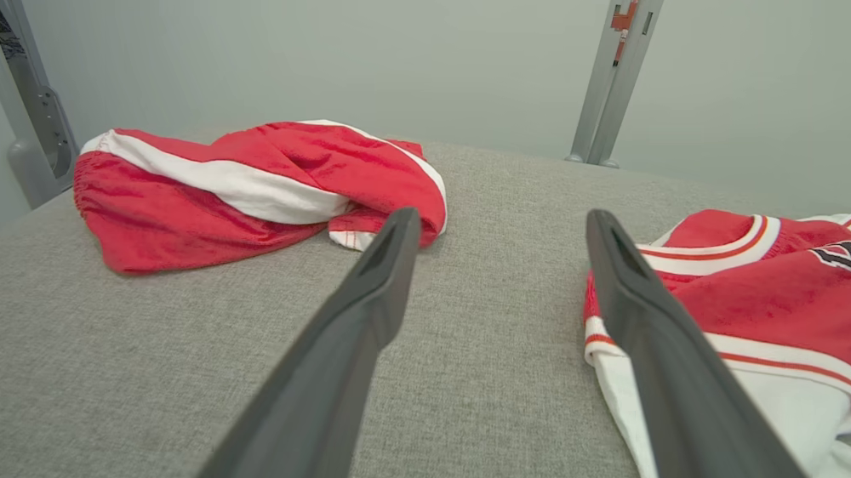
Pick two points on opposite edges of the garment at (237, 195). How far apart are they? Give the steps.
Physical size ≈ 22.7 cm
Endpoints: (75, 203), (444, 187)
Size in pixels = √((444 − 75)² + (203 − 187)²) = 369 px
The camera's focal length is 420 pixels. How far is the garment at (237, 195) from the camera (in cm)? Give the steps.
Distance from the camera = focal length × physical size / size in pixels = 420 × 22.7 / 369 = 25.8 cm
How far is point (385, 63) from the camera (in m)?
0.70
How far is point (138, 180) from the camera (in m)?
0.26
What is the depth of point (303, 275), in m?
0.25
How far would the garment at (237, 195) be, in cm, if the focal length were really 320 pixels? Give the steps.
Distance from the camera = focal length × physical size / size in pixels = 320 × 22.7 / 369 = 19.7 cm
